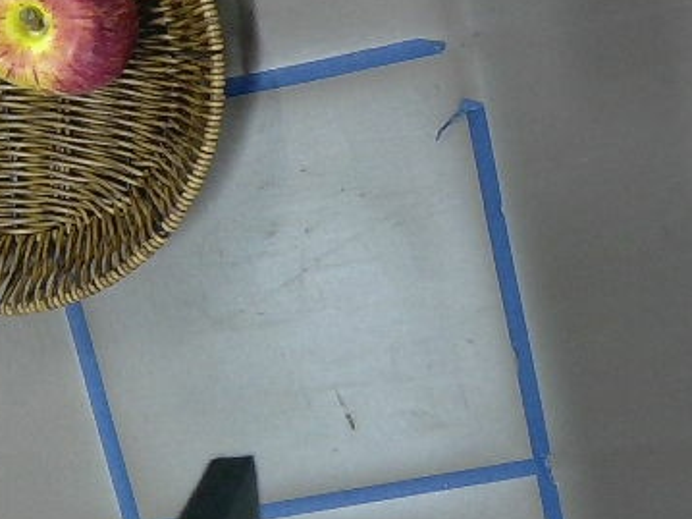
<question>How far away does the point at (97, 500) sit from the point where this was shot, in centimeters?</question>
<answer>About 55.4 cm</answer>
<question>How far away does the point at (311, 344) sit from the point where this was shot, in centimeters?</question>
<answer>About 50.8 cm</answer>
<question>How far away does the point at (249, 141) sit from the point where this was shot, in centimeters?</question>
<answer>About 48.1 cm</answer>
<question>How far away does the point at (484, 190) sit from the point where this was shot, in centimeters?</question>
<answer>About 46.8 cm</answer>
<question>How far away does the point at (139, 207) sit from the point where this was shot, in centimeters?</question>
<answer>About 48.5 cm</answer>
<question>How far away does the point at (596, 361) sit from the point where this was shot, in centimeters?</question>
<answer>About 48.4 cm</answer>
